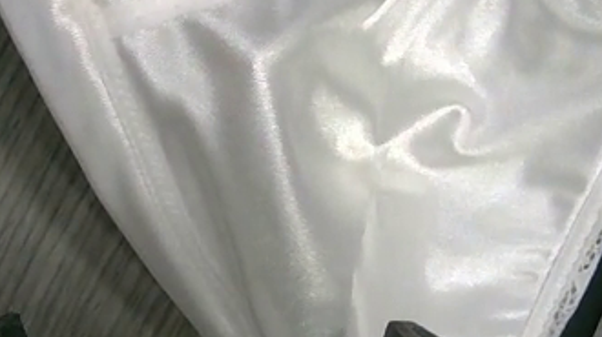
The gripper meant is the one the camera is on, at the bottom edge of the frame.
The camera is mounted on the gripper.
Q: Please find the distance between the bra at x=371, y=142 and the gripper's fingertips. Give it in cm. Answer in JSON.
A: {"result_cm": 5.3}
